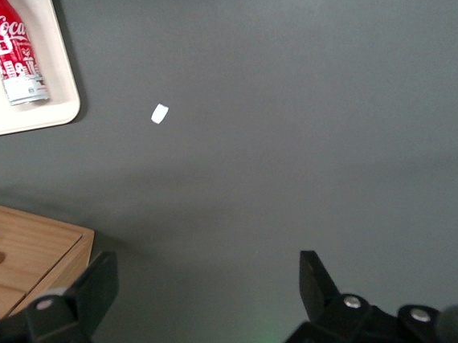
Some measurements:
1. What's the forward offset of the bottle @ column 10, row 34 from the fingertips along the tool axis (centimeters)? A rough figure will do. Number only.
29
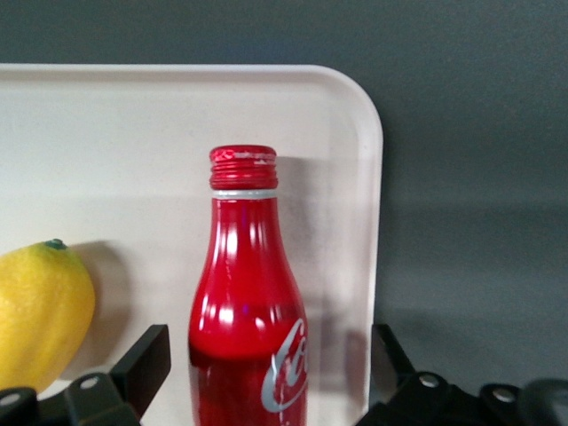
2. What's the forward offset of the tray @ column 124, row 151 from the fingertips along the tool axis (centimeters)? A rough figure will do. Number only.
3
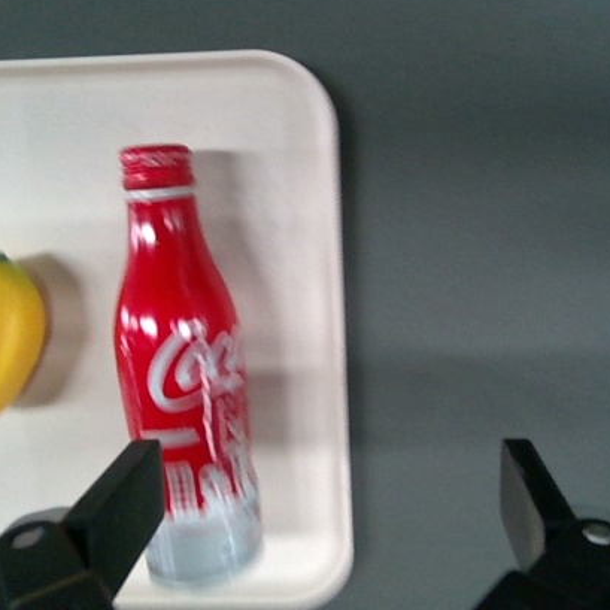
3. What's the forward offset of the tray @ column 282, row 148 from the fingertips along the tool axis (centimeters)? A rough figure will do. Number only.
12
